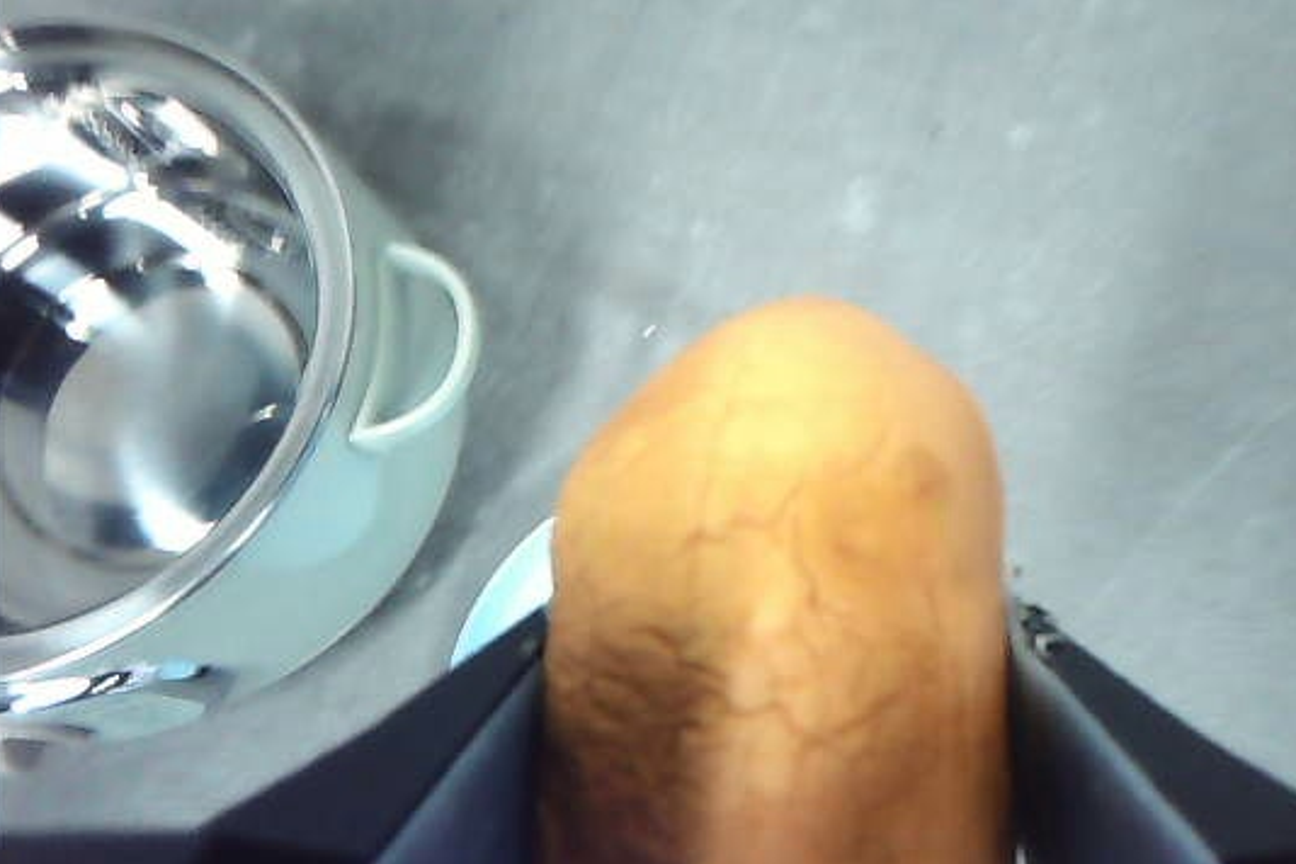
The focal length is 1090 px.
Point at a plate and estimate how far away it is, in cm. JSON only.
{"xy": [503, 586], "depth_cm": 44.4}
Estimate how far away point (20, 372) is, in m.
0.45
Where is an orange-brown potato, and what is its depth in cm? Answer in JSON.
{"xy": [780, 498], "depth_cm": 9.6}
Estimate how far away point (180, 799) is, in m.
0.44
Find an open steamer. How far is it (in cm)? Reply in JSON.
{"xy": [343, 523], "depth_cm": 38.1}
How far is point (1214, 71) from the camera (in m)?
0.53
